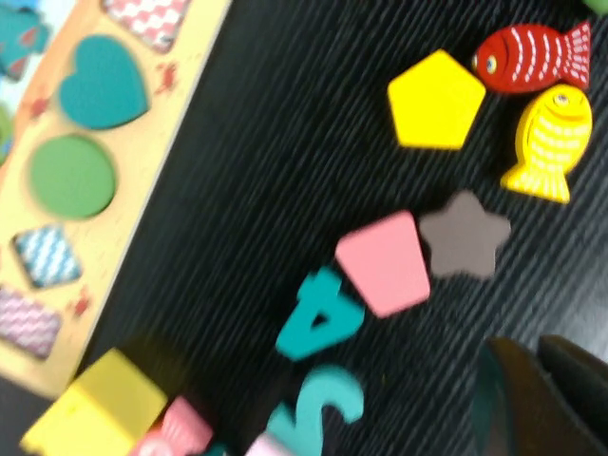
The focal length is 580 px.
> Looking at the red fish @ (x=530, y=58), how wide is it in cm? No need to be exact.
2
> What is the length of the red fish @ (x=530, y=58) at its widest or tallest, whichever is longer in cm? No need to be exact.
4
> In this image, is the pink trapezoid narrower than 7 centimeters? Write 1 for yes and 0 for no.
1
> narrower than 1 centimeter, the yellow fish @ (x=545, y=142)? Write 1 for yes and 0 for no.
0
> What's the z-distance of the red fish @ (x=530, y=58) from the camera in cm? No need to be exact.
21
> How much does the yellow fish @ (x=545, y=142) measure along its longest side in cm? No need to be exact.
4
